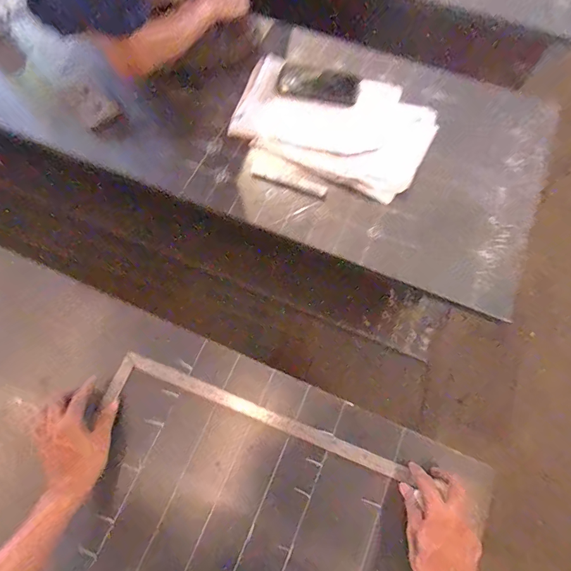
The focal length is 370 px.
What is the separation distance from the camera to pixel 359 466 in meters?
0.543

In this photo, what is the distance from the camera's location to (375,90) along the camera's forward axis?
2.609ft

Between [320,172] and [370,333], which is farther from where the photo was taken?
[320,172]

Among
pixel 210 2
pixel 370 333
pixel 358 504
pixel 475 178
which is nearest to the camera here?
pixel 358 504

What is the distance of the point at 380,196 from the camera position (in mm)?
689

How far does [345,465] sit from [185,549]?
0.253 meters

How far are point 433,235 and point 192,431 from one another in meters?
0.524

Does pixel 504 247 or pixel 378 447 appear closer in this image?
pixel 378 447

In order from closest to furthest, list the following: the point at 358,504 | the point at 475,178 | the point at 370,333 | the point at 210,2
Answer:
the point at 358,504
the point at 370,333
the point at 475,178
the point at 210,2

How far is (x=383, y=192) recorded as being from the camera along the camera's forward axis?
691 millimetres

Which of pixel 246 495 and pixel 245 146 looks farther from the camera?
pixel 245 146

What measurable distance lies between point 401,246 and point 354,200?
4.70 inches

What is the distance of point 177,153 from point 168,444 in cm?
65.3

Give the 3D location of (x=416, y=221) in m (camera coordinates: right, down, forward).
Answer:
(0.237, -0.116, 0.677)

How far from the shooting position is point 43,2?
0.672 m

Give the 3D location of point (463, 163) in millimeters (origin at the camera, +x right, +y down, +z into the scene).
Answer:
(338, -232, 711)

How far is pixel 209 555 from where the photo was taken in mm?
518

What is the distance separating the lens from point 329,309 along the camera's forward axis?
2.075ft

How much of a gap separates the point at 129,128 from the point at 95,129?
0.068 metres

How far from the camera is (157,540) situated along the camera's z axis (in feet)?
1.726

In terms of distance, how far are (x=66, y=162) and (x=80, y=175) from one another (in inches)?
1.17

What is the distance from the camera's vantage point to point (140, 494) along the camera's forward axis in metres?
0.544

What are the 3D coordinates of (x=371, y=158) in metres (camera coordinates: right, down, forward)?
(0.166, -0.243, 0.718)
